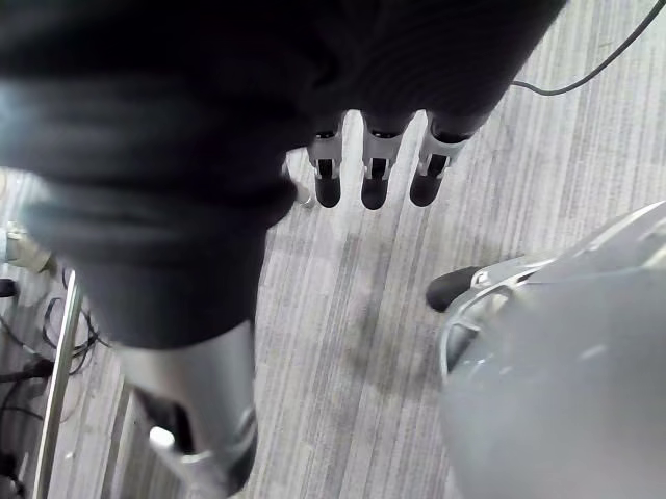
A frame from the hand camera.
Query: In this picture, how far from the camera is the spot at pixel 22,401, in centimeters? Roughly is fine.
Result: ~85 centimeters.
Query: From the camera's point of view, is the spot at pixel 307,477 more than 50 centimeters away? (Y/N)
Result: Y.
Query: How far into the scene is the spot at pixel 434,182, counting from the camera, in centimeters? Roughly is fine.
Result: ~16 centimeters.
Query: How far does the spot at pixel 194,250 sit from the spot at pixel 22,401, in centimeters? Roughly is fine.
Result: ~119 centimeters.
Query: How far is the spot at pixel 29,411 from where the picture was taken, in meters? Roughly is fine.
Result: ~0.83 meters.
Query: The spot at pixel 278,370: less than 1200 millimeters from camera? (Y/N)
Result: Y.
